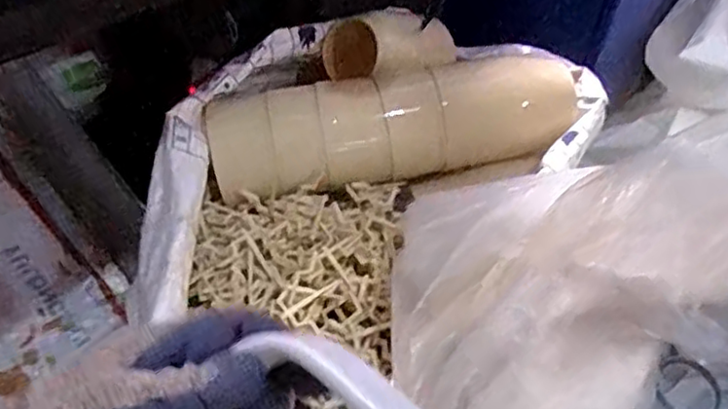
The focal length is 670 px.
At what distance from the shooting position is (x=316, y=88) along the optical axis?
34.01 inches

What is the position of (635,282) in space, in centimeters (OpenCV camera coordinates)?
(24.8, 7.2, 61.7)

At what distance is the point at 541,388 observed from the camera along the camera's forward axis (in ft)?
1.888

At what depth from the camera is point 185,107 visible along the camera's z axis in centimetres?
82.8

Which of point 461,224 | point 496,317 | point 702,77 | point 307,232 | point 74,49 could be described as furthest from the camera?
point 702,77

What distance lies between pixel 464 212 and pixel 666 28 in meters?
0.861

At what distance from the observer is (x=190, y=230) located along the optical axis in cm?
71.4

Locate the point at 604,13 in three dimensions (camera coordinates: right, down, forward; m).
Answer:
(0.392, -0.311, 1.097)

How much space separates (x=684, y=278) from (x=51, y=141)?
1.000 m

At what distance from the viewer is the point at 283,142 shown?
0.843m

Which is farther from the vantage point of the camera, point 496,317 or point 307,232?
point 307,232

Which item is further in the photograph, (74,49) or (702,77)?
(702,77)

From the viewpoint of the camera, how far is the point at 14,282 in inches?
37.19

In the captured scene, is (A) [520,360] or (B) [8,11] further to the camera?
(B) [8,11]

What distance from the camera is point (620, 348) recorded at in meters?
0.639

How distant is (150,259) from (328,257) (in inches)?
7.59

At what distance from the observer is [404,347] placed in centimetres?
61.7

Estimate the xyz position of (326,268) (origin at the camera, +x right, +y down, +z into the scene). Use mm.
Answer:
(-42, 72, 759)

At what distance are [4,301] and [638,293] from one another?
2.648ft

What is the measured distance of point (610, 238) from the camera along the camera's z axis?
23.83 inches

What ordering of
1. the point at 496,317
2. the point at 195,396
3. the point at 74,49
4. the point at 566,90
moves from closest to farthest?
the point at 195,396, the point at 496,317, the point at 566,90, the point at 74,49

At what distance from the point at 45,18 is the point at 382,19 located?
1.471ft

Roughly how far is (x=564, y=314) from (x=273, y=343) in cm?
39.2
